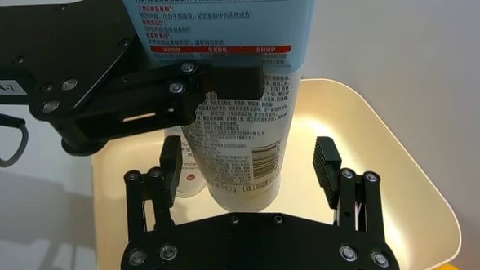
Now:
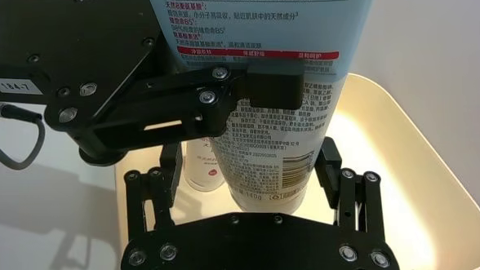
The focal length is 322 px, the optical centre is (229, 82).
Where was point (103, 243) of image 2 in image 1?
[87, 250]
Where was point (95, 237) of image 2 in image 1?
[79, 245]
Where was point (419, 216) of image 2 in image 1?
[394, 214]
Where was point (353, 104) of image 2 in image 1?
[330, 108]
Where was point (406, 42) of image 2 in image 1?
[377, 48]
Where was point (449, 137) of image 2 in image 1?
[418, 137]
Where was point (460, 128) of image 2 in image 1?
[428, 128]
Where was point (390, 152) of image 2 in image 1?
[366, 153]
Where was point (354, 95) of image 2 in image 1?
[331, 100]
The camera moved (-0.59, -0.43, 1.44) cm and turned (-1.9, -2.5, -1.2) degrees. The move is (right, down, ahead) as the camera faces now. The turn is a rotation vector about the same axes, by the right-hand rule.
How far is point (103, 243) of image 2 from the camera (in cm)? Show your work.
Match in image 1: (87, 250)
Lens distortion: small
With the camera's turn undone = (87, 250) rotated by (1.9, 2.5, 1.2) degrees = (102, 231)
Parallax in y = 231 - 243 = -12 px
Pixels from centre = 231 - 82 = 149 px
Depth = (focal length * move down - pixels from centre * move ahead) / parallax = (322 * (-0.43) - 149 * 1.44) / (-12) = (-138.46 - 214.56) / (-12) = -353.02 / (-12) = 29.4 cm
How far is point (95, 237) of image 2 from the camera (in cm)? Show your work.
Match in image 1: (79, 245)
Lens distortion: small
With the camera's turn undone = (79, 245) rotated by (1.9, 2.5, 1.2) degrees = (95, 226)
Parallax in y = 226 - 237 = -11 px
Pixels from centre = 226 - 82 = 144 px
Depth = (focal length * move down - pixels from centre * move ahead) / parallax = (322 * (-0.43) - 144 * 1.44) / (-11) = (-138.46 - 207.36) / (-11) = -345.82 / (-11) = 31.4 cm
